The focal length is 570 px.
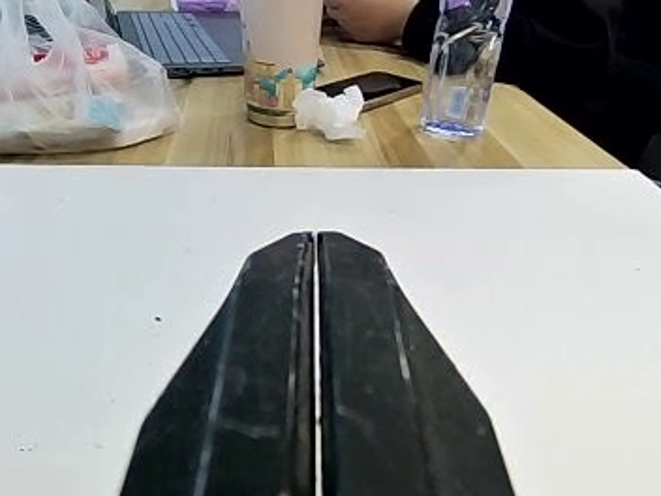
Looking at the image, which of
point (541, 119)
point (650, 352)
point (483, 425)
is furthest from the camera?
point (541, 119)

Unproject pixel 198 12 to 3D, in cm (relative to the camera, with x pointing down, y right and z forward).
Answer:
(-39.4, -22.2, 93.2)

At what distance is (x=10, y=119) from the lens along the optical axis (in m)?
0.415

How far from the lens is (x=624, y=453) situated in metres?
0.230

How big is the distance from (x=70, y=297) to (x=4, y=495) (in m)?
0.108

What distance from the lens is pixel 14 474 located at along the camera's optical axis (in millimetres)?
195

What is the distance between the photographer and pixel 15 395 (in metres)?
0.224

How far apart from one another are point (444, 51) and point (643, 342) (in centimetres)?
30.1

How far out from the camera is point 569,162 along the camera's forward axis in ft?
1.676

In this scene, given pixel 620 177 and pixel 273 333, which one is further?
pixel 620 177

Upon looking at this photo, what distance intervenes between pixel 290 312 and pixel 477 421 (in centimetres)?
2.4

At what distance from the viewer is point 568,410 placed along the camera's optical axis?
0.247 metres

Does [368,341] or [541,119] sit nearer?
[368,341]

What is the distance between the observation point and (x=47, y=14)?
451 mm

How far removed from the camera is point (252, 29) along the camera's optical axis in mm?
484

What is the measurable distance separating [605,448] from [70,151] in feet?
1.356

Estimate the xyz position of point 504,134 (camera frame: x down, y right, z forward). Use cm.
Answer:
(-11.1, 16.9, 56.1)

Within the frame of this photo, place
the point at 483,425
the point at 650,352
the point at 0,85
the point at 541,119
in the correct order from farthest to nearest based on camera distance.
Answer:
the point at 541,119 > the point at 0,85 > the point at 650,352 > the point at 483,425

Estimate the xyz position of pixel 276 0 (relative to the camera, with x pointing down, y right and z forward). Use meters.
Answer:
(-0.205, -0.045, 0.465)

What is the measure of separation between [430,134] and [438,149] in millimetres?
33

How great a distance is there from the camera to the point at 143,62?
1.625ft

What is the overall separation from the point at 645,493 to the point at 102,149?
1.388 feet
